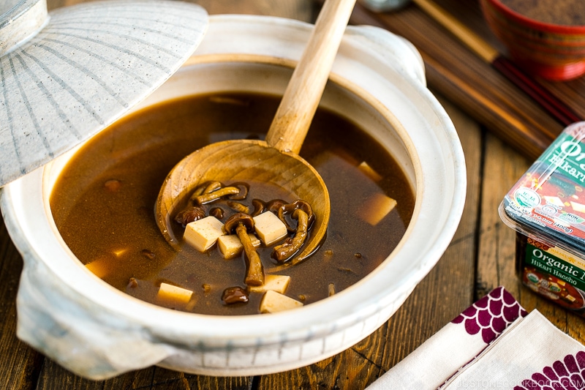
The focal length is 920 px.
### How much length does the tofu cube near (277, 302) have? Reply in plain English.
In the real world, the longest dimension of the tofu cube near (277, 302) is about 0.8 inches.

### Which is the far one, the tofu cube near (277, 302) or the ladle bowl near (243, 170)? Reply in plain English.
Comparing the tofu cube near (277, 302) with the ladle bowl near (243, 170), the object at greater depth is the ladle bowl.

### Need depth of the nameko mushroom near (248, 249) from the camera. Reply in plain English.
Looking through the camera, the nameko mushroom near (248, 249) is about 19.7 inches away.

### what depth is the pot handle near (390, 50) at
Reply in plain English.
The photo places the pot handle near (390, 50) at a depth of 21.6 inches.

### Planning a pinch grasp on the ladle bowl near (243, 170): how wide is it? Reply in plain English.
Width-wise, the ladle bowl near (243, 170) comes in at 3.7 inches.

